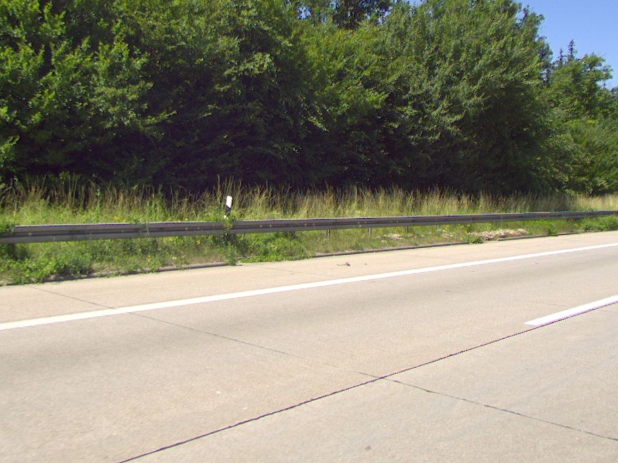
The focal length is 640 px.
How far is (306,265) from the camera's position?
43.9 feet

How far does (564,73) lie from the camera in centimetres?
7257

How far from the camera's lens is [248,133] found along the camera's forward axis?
20733mm

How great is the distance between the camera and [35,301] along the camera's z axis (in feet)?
27.3

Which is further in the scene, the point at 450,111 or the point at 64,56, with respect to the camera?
the point at 450,111

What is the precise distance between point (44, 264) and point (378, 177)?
17.8 meters

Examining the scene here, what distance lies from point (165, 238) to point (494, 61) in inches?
793

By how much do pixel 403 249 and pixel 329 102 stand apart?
265 inches

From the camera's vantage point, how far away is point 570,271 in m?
13.6

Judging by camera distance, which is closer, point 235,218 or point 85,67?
point 85,67

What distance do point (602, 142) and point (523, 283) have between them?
4338 centimetres

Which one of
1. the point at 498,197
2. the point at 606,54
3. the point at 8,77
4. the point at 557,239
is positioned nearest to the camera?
the point at 8,77

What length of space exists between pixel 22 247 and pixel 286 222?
6841 millimetres

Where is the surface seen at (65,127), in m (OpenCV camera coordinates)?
(-6.72, -2.77, 16.84)

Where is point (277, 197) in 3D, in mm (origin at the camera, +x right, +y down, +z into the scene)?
(-1182, -1211, 23417)

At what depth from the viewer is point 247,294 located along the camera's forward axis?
9407 millimetres

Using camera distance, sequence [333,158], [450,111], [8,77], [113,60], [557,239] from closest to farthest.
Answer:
[8,77], [113,60], [557,239], [333,158], [450,111]

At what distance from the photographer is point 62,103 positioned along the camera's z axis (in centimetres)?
1645

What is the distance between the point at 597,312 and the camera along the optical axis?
8793mm

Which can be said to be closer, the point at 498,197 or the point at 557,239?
the point at 557,239

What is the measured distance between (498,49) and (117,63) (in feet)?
55.1

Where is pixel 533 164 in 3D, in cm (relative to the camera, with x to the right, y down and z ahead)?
(1134, -337, 3449)

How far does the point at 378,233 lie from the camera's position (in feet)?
64.6
